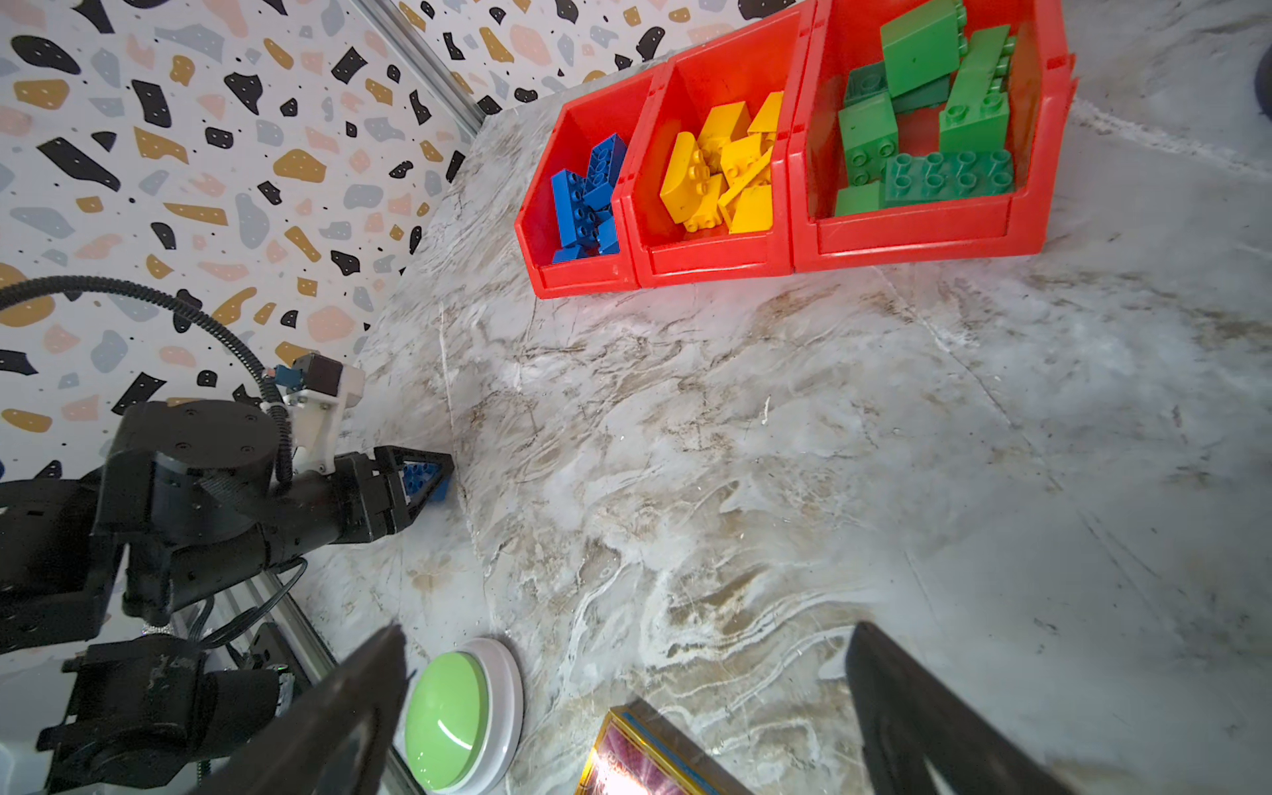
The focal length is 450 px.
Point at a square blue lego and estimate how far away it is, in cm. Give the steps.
Location: (607, 163)
Edges: (592, 208), (614, 135)
Apparent size = √((614 - 592)² + (208 - 135)²) = 76 px
True size ≈ 7.6 cm
Depth = focal length · true size / apparent size = 450 · 7.6 / 76 = 45.0 cm
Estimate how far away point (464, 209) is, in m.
0.66
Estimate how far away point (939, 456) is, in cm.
23.1
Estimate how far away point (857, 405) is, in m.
0.26
